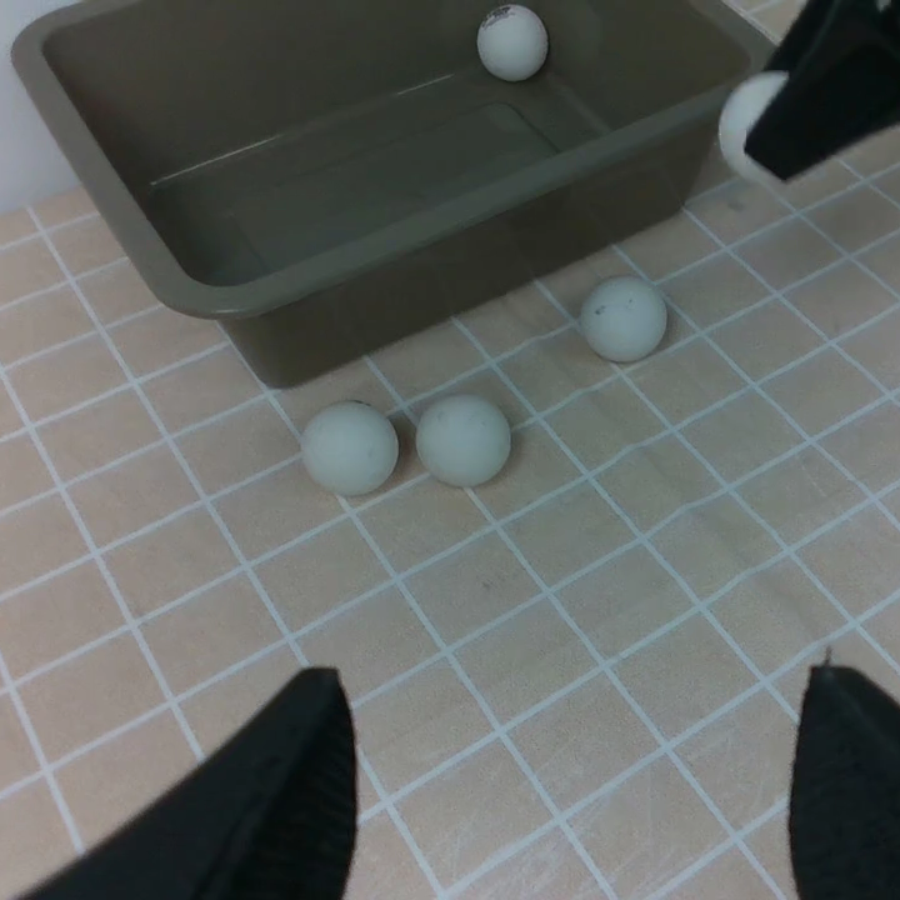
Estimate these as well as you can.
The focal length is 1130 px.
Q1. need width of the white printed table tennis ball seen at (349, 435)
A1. 3.9 cm

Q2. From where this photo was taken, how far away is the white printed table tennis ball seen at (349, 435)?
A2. 45.7 cm

